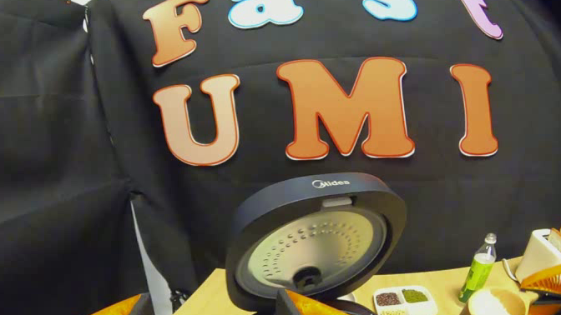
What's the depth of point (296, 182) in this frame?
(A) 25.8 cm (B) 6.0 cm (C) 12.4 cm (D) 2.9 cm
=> (A)
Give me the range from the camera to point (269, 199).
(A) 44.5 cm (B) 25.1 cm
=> (B)
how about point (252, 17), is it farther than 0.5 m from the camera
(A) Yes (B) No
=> (A)
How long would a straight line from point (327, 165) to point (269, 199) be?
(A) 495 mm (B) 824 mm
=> (A)
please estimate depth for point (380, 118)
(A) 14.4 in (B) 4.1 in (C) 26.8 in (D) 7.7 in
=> (C)
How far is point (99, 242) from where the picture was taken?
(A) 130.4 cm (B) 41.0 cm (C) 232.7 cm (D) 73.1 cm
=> (D)
